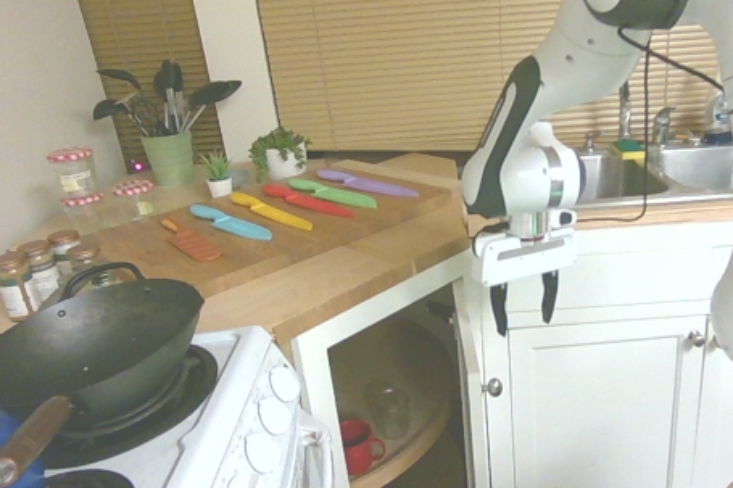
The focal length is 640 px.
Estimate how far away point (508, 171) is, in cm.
86.4
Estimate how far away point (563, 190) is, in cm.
90.0
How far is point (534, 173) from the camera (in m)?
0.89
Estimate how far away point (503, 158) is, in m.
0.83
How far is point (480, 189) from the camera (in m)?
0.87
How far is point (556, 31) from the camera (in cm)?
73.3
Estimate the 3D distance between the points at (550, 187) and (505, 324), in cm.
27.7
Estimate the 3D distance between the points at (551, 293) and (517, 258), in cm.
11.2
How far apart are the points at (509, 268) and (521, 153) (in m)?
0.21
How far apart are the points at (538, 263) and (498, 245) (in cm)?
9.2
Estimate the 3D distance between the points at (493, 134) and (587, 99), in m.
0.13
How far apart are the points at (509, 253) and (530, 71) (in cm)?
35.0
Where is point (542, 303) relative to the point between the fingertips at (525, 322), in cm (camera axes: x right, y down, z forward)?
3.0, -3.2, 1.7
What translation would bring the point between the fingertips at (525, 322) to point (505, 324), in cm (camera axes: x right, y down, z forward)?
-3.9, -0.2, -3.5
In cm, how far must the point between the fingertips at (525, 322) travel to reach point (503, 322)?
5.2
